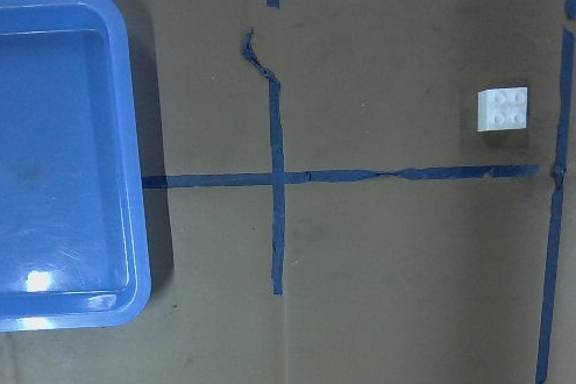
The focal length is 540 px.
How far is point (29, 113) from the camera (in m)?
0.447
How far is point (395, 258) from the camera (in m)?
0.471
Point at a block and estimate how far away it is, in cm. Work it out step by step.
Pixel: (504, 105)
Endpoints: (503, 89), (503, 129)
Apparent size = 129 - 89 = 40 px
Physical size ≈ 3.1 cm
Distance = focal length · physical size / apparent size = 540 · 3.1 / 40 = 41.9 cm
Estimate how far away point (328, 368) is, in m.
0.492
